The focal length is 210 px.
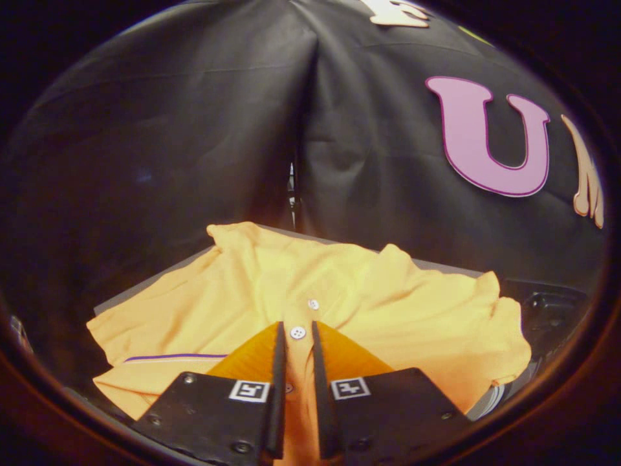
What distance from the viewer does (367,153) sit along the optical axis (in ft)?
1.489

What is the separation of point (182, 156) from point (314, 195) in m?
0.331

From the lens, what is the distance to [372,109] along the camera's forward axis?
39.1 centimetres

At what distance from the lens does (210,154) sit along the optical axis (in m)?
0.307

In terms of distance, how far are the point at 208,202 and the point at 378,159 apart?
0.380m

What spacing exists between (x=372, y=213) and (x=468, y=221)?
9.49 inches

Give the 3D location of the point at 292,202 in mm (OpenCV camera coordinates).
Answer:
(-45, -88, 519)

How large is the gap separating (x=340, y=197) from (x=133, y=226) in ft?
1.469

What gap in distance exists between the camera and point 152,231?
0.912ft

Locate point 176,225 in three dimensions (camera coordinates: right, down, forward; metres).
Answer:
(-0.225, -0.017, 0.306)

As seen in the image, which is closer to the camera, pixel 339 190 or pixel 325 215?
pixel 339 190

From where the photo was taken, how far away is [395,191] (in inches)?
18.34

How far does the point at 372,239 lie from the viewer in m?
0.541

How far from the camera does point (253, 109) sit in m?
0.323

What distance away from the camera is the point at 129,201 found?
23.4cm

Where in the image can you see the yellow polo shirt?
[270, 285]

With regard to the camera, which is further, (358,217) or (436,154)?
(358,217)

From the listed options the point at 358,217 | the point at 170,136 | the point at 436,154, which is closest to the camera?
the point at 170,136

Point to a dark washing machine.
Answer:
[552,310]

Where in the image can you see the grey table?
(154, 279)
